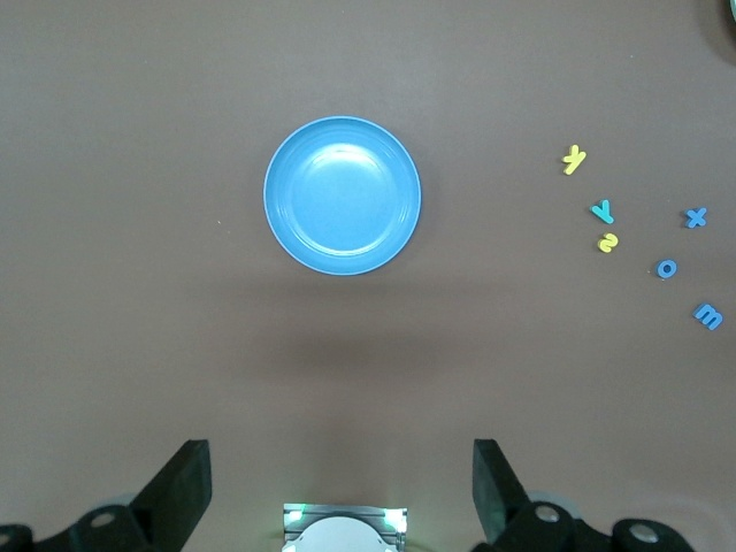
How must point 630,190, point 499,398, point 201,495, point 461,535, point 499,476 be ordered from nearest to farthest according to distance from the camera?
point 499,476
point 201,495
point 630,190
point 499,398
point 461,535

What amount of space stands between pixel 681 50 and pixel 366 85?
0.387 meters

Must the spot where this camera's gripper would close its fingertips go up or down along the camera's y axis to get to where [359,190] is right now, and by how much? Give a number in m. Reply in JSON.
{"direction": "up", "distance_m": 0.179}

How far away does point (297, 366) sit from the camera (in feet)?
2.101

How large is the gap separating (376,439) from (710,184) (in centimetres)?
57.7

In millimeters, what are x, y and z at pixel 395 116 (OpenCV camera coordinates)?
(29, -206, 558)

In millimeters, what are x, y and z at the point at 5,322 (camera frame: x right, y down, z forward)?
(-518, 59, 624)

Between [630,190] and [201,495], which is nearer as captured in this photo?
[201,495]

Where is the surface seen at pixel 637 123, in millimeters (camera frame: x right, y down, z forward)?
(338, -200, 561)

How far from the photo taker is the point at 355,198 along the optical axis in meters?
0.576

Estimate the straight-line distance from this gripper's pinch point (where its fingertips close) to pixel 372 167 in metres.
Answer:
0.452

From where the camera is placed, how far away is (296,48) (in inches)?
21.23

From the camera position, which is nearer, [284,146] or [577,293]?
[284,146]

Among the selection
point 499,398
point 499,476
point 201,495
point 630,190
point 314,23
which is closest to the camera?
point 499,476

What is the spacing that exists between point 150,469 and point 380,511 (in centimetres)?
36.4

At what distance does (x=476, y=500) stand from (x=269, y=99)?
1.740 feet

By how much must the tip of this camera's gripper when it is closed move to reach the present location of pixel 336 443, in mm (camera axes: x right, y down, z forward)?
(-43, 183, 507)

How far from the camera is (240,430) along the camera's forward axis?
66.7cm

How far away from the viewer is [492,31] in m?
0.534

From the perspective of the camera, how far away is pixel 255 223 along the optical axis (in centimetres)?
59.1

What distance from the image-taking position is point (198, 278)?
60.9cm

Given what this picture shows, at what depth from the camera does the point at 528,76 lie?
21.51 inches

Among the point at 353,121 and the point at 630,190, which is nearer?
the point at 353,121

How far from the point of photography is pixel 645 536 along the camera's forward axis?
0.094 metres

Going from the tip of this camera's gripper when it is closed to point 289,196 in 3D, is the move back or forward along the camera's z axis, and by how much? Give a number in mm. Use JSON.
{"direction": "forward", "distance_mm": 407}

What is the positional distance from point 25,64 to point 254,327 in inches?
16.86

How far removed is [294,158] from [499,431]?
490 millimetres
